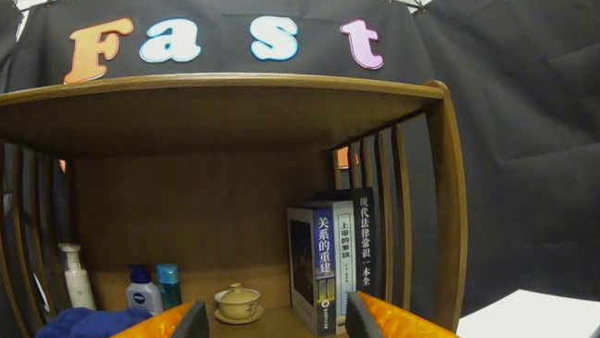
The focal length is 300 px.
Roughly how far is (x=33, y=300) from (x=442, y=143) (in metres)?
0.593

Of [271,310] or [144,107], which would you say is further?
[271,310]

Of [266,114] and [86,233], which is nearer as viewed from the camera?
[266,114]

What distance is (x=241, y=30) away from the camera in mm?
1027

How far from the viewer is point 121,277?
495 mm

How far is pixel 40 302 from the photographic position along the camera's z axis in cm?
28.2

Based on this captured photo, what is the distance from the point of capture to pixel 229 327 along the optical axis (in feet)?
1.550

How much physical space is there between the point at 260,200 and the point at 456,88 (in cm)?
111.4

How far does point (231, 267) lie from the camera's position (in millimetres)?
564

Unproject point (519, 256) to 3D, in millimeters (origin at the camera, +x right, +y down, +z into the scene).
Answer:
(859, 370, 903)

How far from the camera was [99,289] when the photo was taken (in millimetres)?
475

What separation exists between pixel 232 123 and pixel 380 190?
245 mm

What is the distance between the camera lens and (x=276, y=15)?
1083 mm

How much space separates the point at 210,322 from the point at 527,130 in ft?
4.130

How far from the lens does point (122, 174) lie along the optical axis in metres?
0.523

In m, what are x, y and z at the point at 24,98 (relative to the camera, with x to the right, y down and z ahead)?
(-0.257, -0.082, 0.191)

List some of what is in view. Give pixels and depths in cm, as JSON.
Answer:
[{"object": "wooden cabinet", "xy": [201, 111], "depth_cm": 31.6}, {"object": "blue cloth", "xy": [80, 330], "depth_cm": 28.8}, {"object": "saucer", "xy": [238, 319], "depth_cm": 47.6}, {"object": "white pump bottle", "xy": [77, 276], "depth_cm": 39.1}]

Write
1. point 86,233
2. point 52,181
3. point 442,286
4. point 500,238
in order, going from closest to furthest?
1. point 442,286
2. point 52,181
3. point 86,233
4. point 500,238
